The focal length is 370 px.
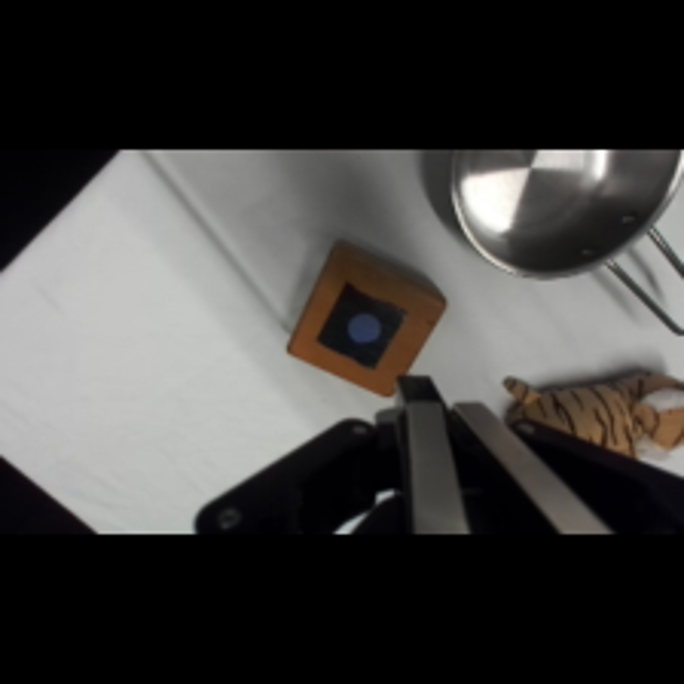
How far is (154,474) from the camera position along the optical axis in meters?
0.367

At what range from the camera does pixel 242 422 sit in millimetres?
341

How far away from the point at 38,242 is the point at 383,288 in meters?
0.273

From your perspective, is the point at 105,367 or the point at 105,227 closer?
the point at 105,227

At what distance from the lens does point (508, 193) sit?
0.857 feet

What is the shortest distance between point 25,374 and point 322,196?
0.308m

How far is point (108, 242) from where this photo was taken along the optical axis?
0.288 m

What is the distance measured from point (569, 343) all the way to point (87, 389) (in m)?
0.420

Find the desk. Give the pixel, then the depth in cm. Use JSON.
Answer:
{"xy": [184, 337], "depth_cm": 31.3}

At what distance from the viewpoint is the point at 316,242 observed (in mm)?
281

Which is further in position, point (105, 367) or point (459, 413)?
point (105, 367)

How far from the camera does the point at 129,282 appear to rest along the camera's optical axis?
0.298 metres

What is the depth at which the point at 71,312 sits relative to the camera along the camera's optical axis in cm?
31.0

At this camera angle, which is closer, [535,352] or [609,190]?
[609,190]

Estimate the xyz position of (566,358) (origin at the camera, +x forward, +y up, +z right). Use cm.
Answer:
(30.4, -1.0, 18.4)

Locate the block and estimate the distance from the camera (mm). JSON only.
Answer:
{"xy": [367, 325], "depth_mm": 264}

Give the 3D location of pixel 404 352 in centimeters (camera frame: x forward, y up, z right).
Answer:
(27.0, -0.4, 4.5)

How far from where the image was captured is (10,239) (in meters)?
0.291

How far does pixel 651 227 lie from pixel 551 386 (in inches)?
5.55
